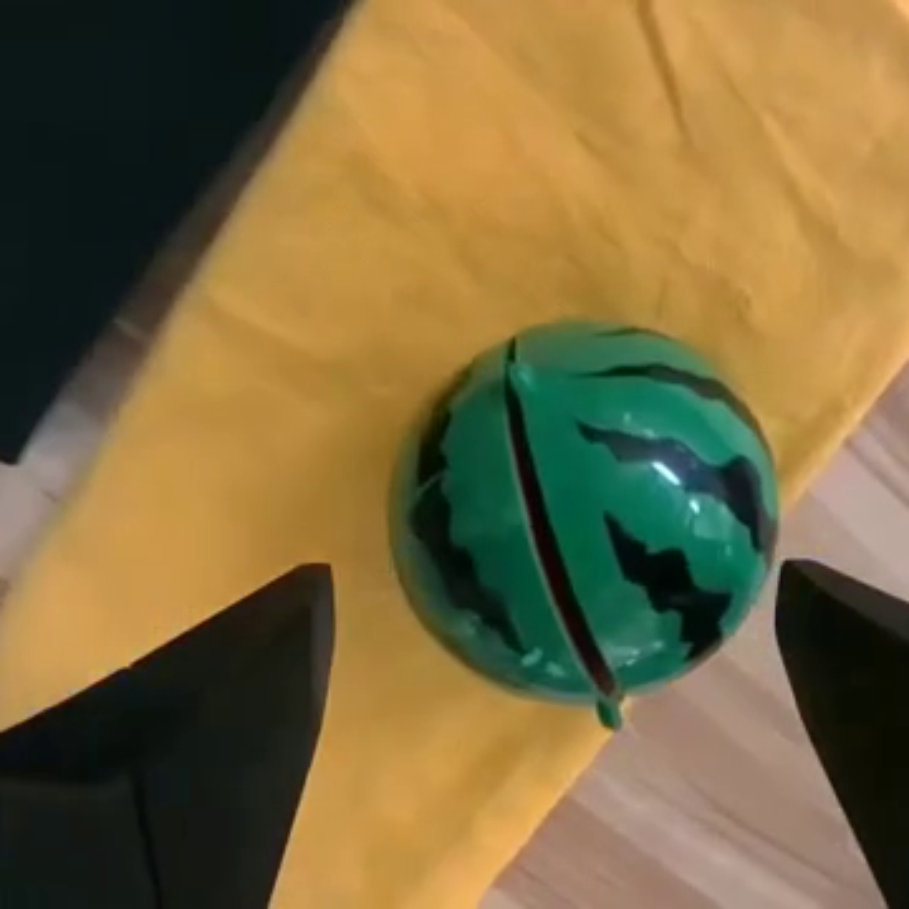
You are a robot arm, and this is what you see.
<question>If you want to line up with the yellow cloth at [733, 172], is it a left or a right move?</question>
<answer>Right.</answer>
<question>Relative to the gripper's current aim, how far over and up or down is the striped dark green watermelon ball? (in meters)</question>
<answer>Right: 0.003 metres / up: 0.010 metres.</answer>
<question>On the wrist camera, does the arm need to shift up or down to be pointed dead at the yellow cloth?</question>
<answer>Up.</answer>
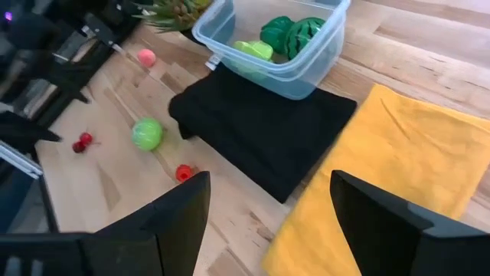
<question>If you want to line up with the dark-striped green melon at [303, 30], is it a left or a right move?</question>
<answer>Right.</answer>
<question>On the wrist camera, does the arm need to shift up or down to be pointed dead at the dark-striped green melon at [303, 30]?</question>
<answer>Up.</answer>
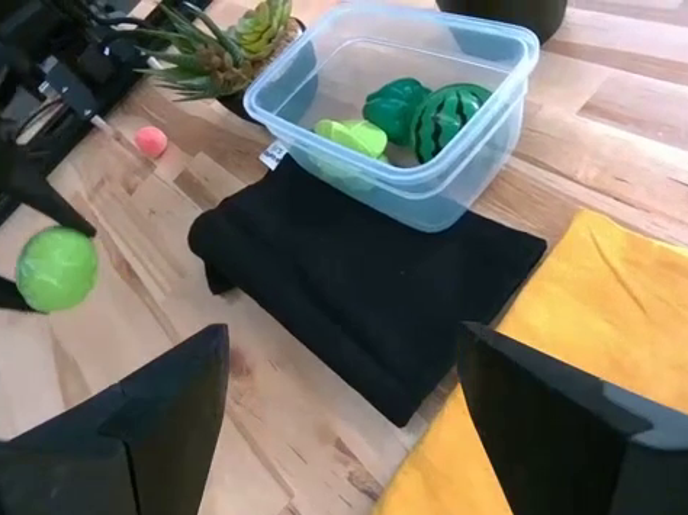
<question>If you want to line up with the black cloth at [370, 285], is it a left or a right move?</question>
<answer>Right.</answer>
